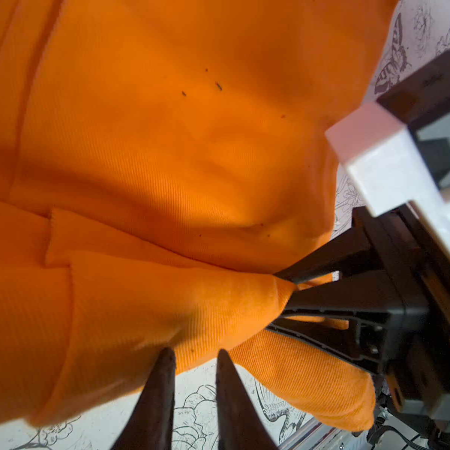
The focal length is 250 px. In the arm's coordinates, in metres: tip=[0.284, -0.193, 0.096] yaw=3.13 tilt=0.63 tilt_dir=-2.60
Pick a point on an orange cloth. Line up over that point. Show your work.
Orange cloth: pixel (117, 172)
Spot straight below the gripper: (187, 352)
Offset right in the image ≈ -0.013 m
Offset up in the image ≈ 0.067 m
Image right, in the arm's axes = (cos(yaw), sin(yaw)) = (cos(3.13), sin(3.13)) = (-1.000, 0.012)
Image up, in the arm's axes = (-sin(yaw), cos(yaw)) = (-0.012, -1.000)
Move = offset right × image right + offset up × image up = -0.013 × (-1.000, 0.012) + 0.067 × (-0.012, -1.000) = (0.012, -0.067) m
Goal = tip + move = (0.284, -0.193) + (0.012, -0.067) = (0.296, -0.260) m
Length of the move = √(0.012² + (-0.067)²) = 0.068 m
Lined up to begin with (within 0.02 m)? 0.068 ≥ 0.02, so no
